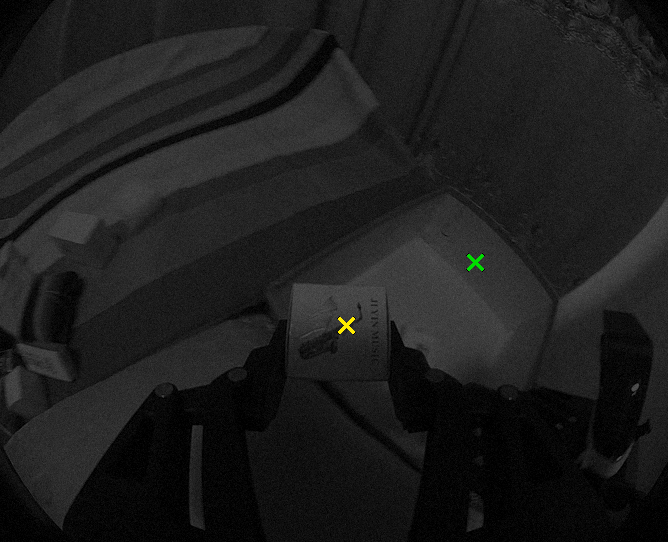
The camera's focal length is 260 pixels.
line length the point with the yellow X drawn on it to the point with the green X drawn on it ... 307 mm
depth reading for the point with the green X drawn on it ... 335 mm
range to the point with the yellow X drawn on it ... 100 mm
